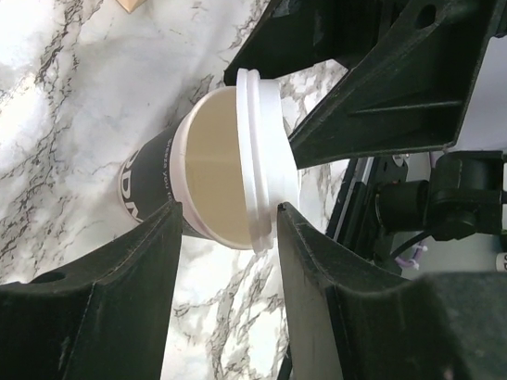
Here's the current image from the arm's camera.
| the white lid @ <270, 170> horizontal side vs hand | Right |
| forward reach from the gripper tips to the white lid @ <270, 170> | 0.9 cm |
